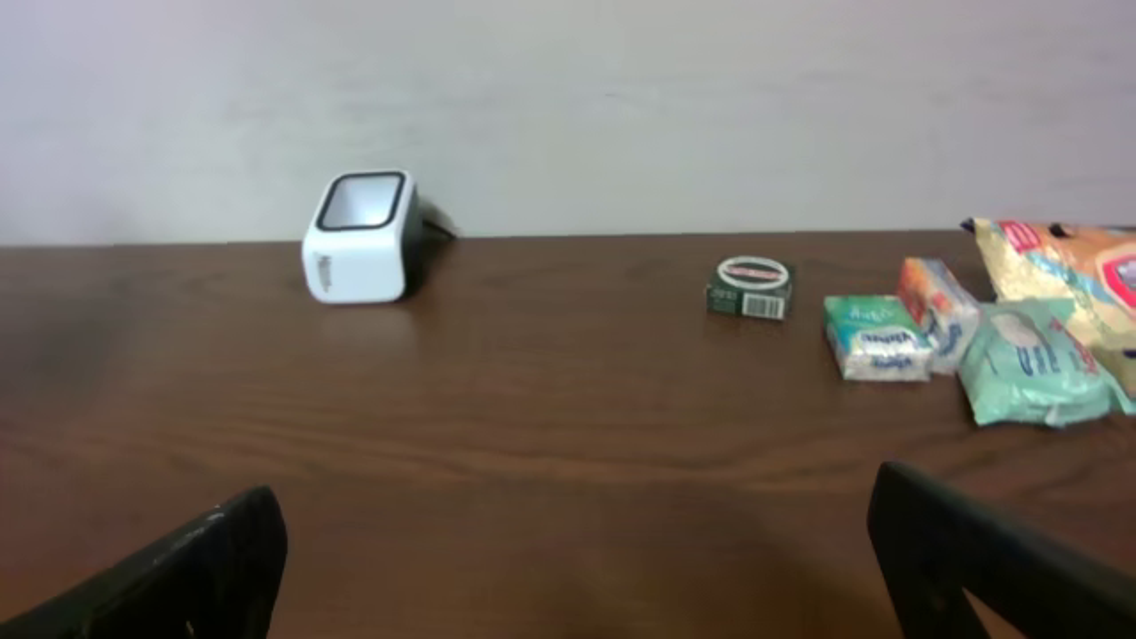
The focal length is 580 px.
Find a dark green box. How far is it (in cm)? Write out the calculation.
Position in the image: (751, 281)
Endpoints: (711, 281), (790, 291)
Span in pixels = √((790 − 711)² + (291 − 281)²) = 80 px
Physical span ≈ 6.0 cm
Depth = focal length × physical span ÷ span in pixels = 580 × 6.0 ÷ 80 = 43.5 cm
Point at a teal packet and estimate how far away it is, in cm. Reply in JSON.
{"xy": [1035, 378], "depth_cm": 33.2}
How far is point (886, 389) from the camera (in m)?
0.372
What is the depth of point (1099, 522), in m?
0.278
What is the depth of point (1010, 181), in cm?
55.4
